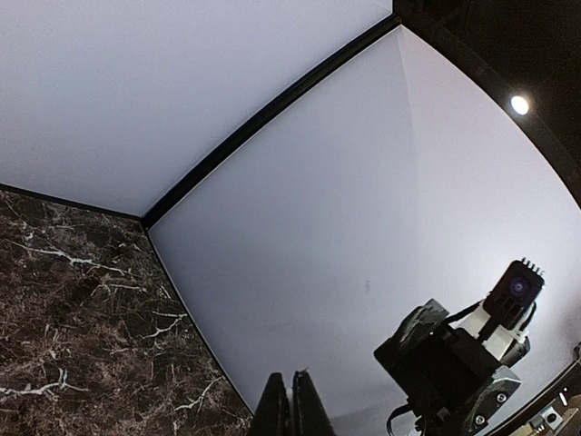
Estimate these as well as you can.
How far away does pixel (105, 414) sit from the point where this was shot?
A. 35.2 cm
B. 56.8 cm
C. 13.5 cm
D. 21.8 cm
A. 35.2 cm
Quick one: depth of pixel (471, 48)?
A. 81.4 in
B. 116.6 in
A. 81.4 in
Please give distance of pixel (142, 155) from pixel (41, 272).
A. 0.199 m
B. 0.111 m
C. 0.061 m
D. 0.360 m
D. 0.360 m
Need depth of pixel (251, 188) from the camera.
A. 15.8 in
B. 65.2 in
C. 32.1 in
C. 32.1 in
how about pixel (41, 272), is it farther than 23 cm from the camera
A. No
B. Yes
B. Yes
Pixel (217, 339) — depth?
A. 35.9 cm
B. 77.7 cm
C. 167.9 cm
B. 77.7 cm
